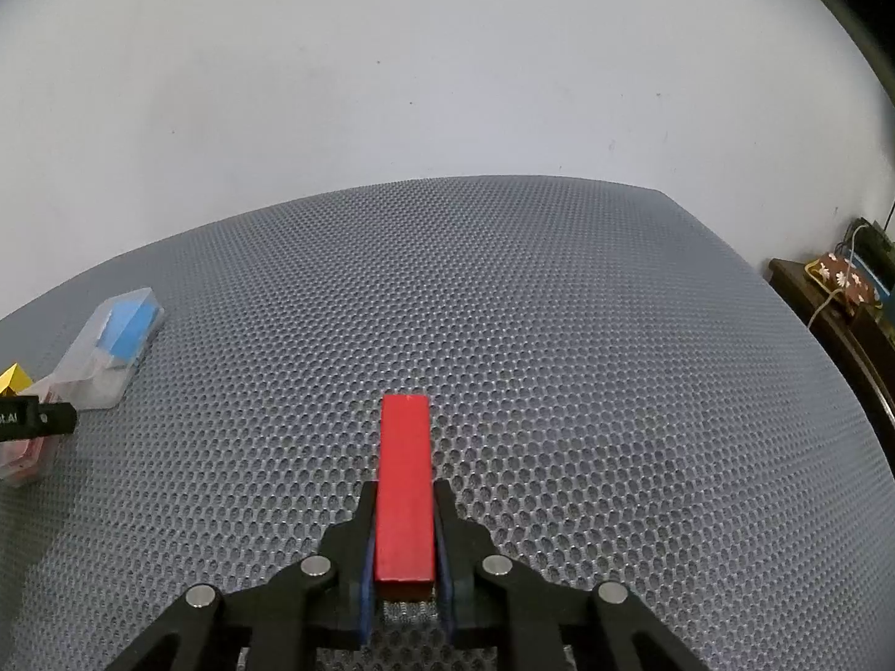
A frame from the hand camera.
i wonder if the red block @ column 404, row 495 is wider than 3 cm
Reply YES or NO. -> NO.
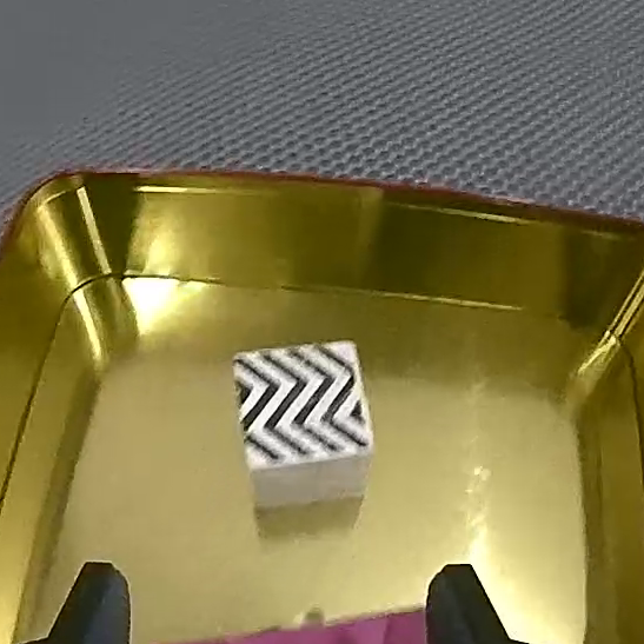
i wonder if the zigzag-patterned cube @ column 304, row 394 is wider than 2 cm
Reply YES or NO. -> YES.
